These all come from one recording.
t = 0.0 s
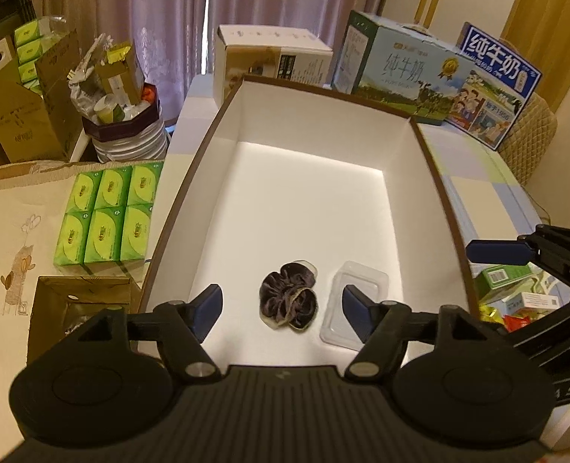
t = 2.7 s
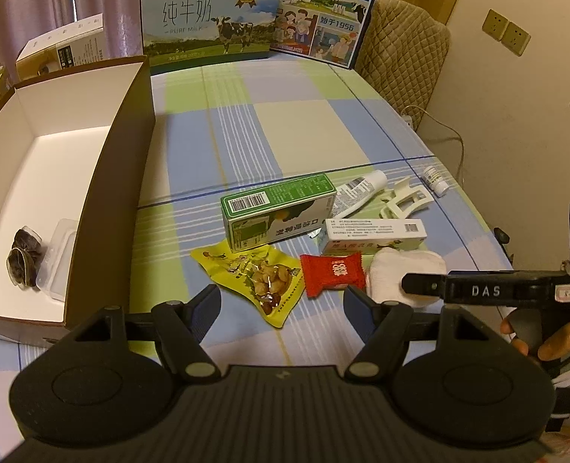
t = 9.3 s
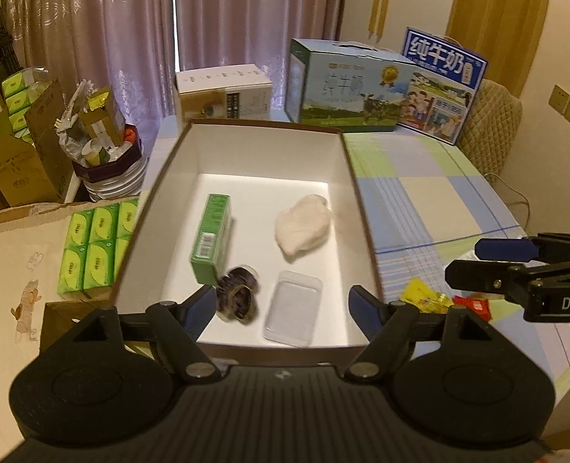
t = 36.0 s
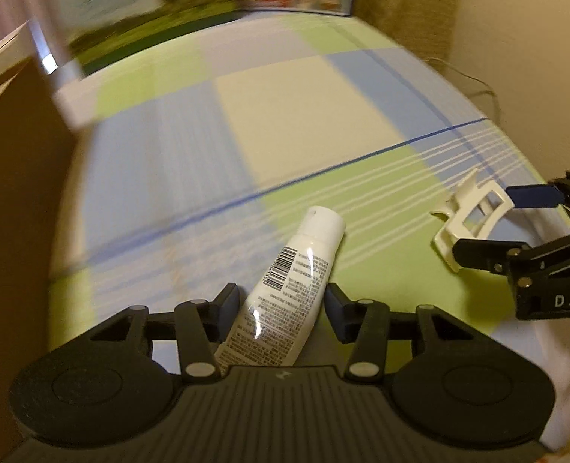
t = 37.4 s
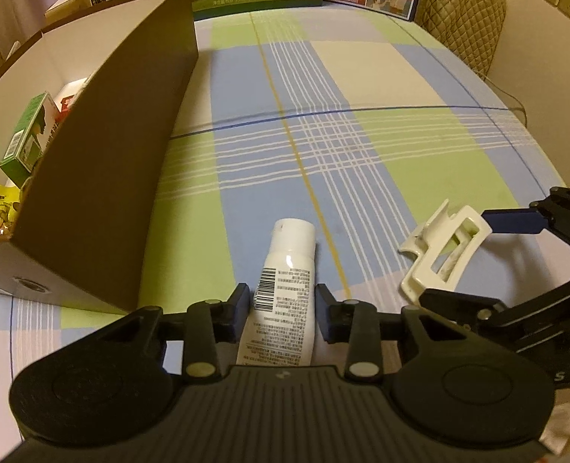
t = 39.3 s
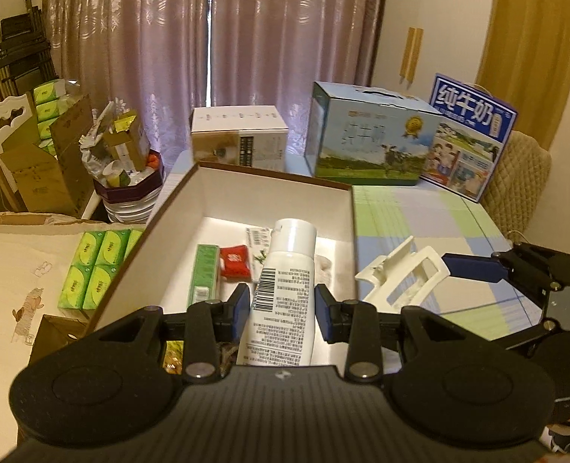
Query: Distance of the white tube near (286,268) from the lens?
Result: About 0.143 meters from the camera.
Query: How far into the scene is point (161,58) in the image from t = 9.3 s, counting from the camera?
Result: Close to 1.080 meters.
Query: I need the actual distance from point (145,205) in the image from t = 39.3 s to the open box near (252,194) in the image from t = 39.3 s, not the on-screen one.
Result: That's roughly 0.699 meters.
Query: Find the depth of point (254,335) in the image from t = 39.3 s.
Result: Roughly 0.127 meters.
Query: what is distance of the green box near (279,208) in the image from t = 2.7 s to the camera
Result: Depth: 0.250 meters.
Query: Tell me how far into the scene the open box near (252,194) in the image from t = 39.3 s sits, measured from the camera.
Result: It's about 0.424 meters away.
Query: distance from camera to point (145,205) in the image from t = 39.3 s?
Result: Estimated at 0.942 meters.
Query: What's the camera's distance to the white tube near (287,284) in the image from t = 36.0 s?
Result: About 0.143 meters from the camera.
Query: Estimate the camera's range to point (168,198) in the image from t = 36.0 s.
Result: 0.192 meters.
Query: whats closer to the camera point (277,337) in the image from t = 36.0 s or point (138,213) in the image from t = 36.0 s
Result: Point (277,337) in the image from t = 36.0 s, I think.
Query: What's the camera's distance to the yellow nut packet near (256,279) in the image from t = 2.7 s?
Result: It's roughly 0.251 meters from the lens.
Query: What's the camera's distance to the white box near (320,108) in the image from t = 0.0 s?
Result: I'd estimate 0.340 meters.
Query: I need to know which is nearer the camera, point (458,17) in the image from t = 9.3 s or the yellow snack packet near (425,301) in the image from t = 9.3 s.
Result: Looks like the yellow snack packet near (425,301) in the image from t = 9.3 s.
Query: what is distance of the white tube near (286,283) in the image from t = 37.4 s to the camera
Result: 0.140 meters.
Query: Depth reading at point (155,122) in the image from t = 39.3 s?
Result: About 1.326 meters from the camera.
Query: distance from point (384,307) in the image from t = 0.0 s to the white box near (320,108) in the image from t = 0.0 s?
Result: It comes to 0.306 meters.
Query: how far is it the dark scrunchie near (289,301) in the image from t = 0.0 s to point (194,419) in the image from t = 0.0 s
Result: ~0.192 meters
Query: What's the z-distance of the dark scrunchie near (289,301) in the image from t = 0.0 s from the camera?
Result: About 0.233 meters from the camera.
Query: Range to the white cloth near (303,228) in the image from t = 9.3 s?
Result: The camera is 0.365 meters from the white cloth near (303,228) in the image from t = 9.3 s.
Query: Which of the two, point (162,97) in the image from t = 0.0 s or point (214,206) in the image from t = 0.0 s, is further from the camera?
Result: Point (162,97) in the image from t = 0.0 s is further away.
